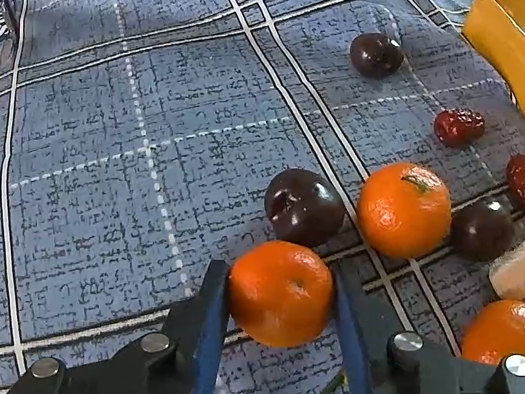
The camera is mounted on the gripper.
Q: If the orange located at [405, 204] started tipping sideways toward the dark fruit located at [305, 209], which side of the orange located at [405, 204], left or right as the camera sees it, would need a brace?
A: left
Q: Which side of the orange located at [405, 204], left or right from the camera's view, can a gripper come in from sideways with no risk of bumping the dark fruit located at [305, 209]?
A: right
